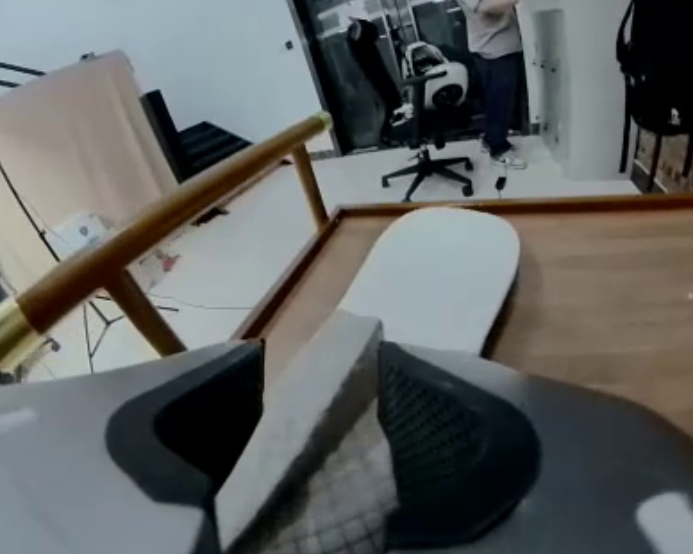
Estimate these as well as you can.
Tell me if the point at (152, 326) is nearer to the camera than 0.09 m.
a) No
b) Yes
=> a) No
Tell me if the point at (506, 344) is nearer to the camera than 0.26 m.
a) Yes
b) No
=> a) Yes
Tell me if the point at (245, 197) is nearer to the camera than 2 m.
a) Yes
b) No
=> b) No
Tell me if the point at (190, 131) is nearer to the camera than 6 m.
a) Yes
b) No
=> a) Yes
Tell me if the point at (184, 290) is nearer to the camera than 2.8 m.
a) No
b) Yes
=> b) Yes
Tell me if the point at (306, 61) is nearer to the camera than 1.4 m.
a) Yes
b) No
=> b) No
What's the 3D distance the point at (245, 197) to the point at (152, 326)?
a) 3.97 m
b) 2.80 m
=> b) 2.80 m
